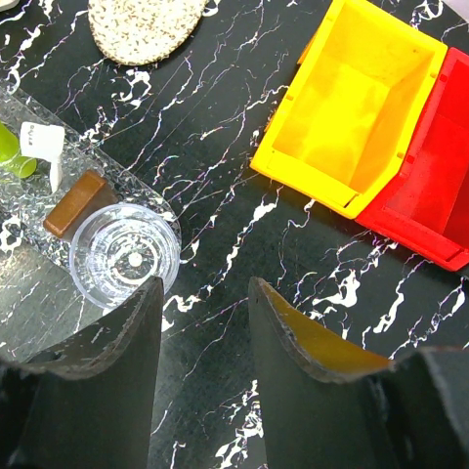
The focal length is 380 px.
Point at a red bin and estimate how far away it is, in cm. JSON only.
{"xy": [449, 204], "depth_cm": 42.9}
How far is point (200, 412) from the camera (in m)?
0.379
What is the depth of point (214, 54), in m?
0.417
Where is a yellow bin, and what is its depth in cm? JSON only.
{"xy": [335, 142], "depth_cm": 42.2}
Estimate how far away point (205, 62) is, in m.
0.415
